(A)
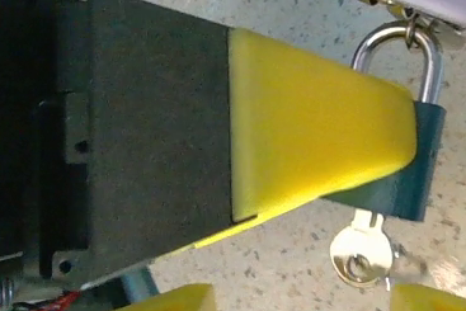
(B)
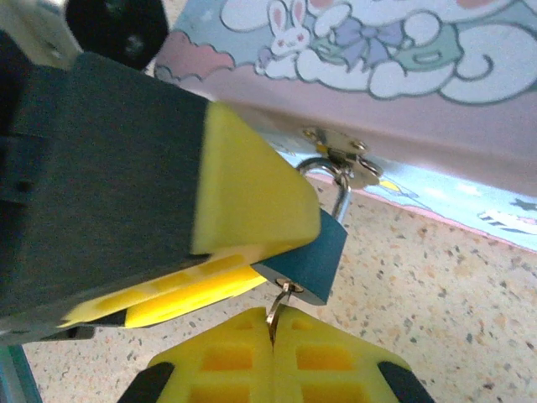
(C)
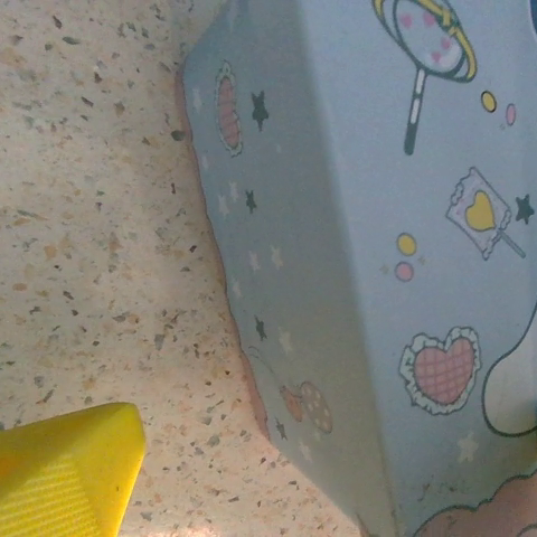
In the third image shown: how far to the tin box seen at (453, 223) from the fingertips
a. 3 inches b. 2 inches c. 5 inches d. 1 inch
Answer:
b
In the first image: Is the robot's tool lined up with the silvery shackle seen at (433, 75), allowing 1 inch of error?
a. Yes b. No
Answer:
b
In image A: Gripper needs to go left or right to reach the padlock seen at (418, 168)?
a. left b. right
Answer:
b
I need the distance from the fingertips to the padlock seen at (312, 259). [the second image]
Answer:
1 inch
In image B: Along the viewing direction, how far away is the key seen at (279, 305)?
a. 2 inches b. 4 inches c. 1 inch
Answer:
b
